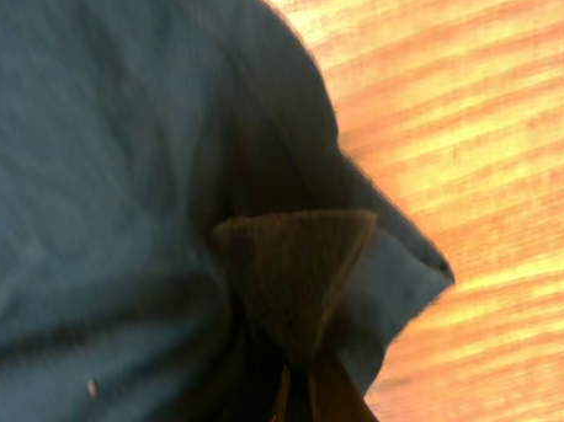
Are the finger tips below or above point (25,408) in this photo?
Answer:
In the photo, the finger tips are above point (25,408).
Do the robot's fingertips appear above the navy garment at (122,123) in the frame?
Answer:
No.
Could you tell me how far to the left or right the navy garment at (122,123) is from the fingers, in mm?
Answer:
Estimate: 61 mm to the left.
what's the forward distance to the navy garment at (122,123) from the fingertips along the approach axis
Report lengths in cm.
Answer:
That'd be 6.4 cm.
